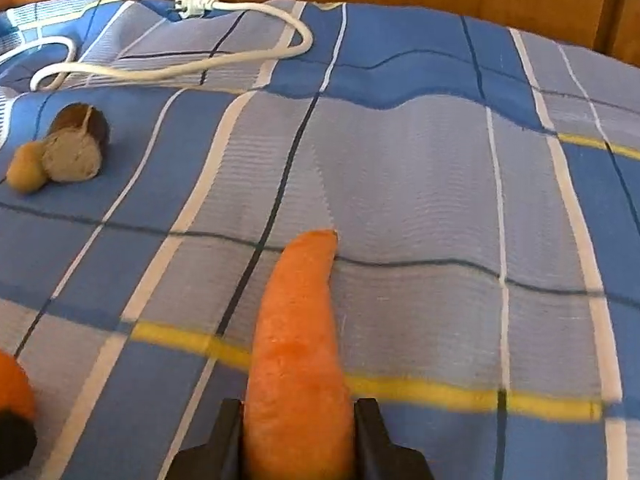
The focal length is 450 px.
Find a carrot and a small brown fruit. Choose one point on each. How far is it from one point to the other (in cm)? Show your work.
Carrot: pixel (297, 413), depth ≈ 10.1 cm
Small brown fruit: pixel (25, 172), depth ≈ 19.7 cm
Gap in the image plane ≈ 16.7 cm
Depth gap = 19.7 - 10.1 = 9.6 cm
Straight-line distance = sqrt(gap in the image plane^2 + depth gap^2) = sqrt(16.7^2 + 9.6^2) = 19.3 cm
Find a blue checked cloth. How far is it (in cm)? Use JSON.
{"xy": [560, 228], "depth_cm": 16.1}
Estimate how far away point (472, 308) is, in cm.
13.8
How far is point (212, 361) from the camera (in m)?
0.141
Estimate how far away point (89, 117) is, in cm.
19.5
